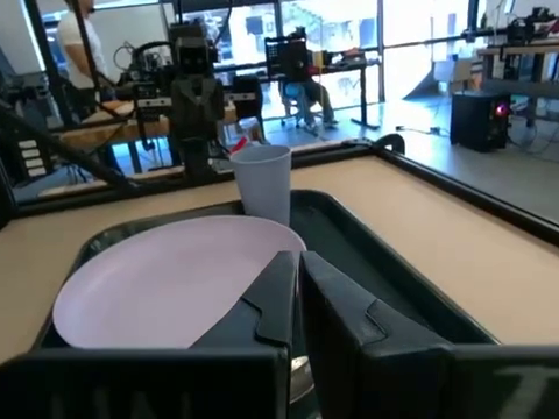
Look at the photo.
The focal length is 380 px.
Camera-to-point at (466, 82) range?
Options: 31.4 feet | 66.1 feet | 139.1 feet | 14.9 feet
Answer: 14.9 feet
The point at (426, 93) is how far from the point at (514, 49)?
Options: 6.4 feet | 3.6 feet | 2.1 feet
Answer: 6.4 feet
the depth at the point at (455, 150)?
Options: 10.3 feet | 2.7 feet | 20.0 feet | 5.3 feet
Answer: 10.3 feet
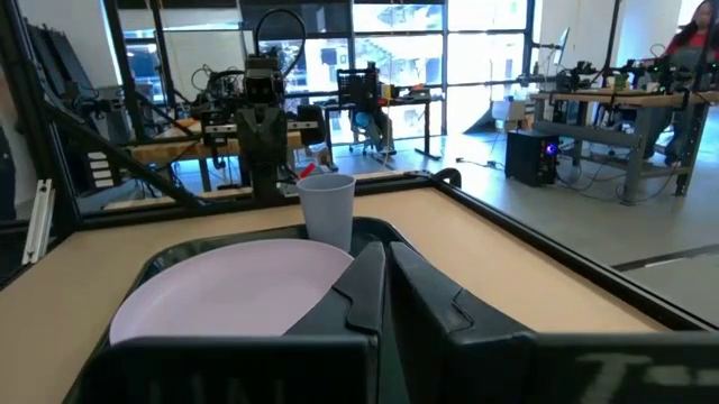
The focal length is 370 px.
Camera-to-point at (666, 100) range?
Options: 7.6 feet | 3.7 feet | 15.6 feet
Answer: 7.6 feet
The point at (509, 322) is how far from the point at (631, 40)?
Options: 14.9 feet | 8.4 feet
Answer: 14.9 feet
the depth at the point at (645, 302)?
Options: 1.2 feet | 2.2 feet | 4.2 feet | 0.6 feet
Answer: 1.2 feet
